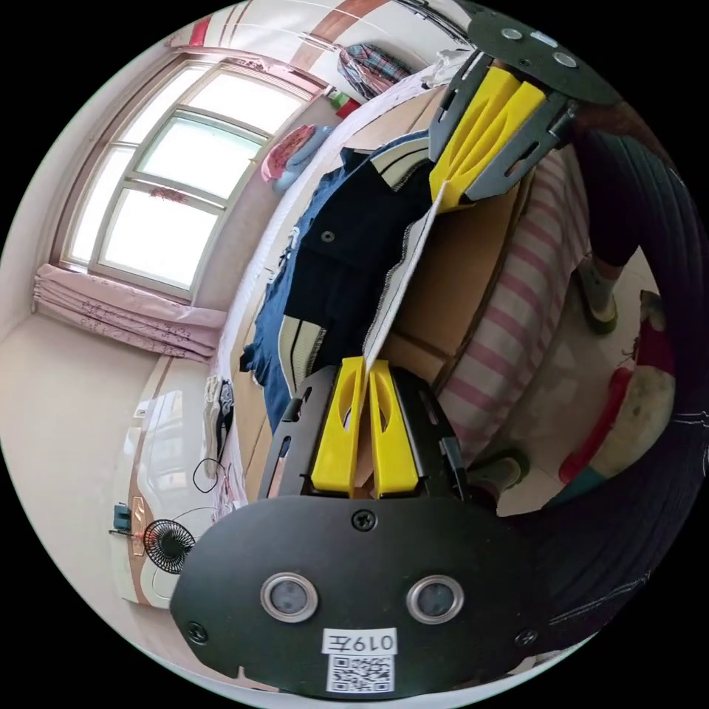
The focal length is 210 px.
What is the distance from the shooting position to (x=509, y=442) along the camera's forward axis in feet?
2.229

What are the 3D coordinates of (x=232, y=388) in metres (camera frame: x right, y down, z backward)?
(-0.754, 0.171, -1.109)

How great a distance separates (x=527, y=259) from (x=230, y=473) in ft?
4.172

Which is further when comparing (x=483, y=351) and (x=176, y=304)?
(x=176, y=304)

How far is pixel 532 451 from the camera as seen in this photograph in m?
0.594

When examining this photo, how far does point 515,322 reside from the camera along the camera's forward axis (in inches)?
7.98

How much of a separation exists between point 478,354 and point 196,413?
2387 mm

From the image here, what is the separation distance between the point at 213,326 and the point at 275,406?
263.5 centimetres

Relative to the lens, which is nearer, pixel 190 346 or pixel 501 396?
pixel 501 396

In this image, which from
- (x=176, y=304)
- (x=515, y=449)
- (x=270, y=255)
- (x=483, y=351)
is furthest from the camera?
(x=176, y=304)

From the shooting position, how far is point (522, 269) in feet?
0.611

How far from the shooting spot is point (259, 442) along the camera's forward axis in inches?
21.86

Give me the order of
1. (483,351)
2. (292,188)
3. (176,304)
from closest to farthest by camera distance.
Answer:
(483,351)
(292,188)
(176,304)

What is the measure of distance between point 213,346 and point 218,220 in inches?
71.41

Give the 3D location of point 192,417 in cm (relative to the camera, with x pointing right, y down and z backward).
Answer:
(-163.5, 56.6, -162.0)

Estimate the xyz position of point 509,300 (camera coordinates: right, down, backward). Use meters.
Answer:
(0.174, -0.069, -0.195)

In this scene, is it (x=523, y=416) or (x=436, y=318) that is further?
(x=523, y=416)

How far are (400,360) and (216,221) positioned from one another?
340.1 cm

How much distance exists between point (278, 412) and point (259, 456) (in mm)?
229

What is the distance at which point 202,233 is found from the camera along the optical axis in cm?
216.4

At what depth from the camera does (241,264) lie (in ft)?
7.868

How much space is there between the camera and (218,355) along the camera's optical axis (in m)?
1.989

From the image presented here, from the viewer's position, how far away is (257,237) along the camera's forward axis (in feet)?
7.653
